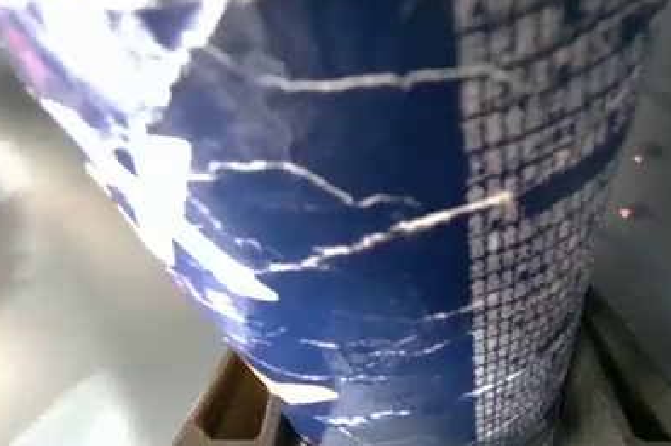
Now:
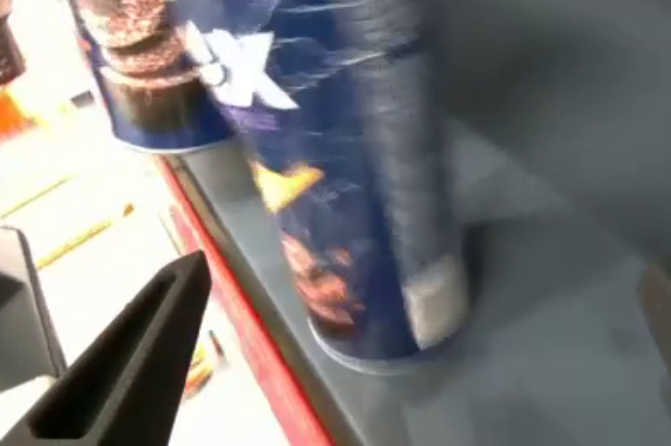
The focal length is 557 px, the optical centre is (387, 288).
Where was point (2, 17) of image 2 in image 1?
out of view
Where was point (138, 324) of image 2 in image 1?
on the gripper
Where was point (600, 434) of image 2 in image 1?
out of view
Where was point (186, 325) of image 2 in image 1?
on the gripper
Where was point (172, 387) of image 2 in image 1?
on the gripper
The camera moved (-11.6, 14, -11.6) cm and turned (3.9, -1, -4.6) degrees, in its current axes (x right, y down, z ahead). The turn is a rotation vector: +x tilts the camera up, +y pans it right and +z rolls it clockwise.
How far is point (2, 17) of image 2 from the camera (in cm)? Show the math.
In image 1: out of view, so can't triangulate
Depth ≈ 63.5 cm
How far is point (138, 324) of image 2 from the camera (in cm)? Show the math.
In image 1: it moves with the camera, so can't triangulate
Depth ≈ 9.8 cm
